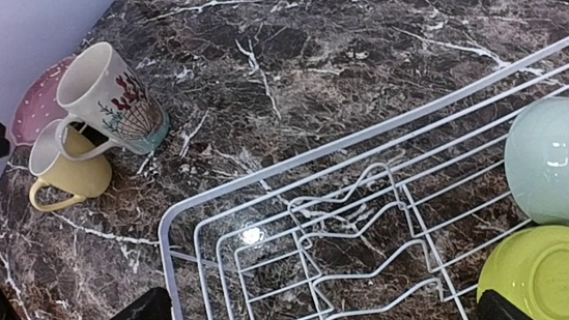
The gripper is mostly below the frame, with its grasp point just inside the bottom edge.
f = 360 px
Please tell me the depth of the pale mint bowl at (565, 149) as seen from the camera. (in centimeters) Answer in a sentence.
The depth is 22.1cm.
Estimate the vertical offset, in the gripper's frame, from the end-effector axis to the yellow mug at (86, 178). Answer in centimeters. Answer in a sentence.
The up/down move of the end effector in its own frame that lines it up with the yellow mug at (86, 178) is 12.9cm down.
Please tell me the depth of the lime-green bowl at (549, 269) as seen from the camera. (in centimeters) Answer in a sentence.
The depth is 19.9cm.
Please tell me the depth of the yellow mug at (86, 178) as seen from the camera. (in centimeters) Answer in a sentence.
The depth is 38.5cm.
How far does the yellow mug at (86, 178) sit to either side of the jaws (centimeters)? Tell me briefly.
Roughly 30.3cm to the left.
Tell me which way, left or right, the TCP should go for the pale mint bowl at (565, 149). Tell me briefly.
Right!
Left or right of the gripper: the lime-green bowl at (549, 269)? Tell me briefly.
Right, that's it.
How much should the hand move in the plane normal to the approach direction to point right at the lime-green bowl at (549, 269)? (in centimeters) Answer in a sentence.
The gripper should go 15.7cm to the right and 8.2cm down.
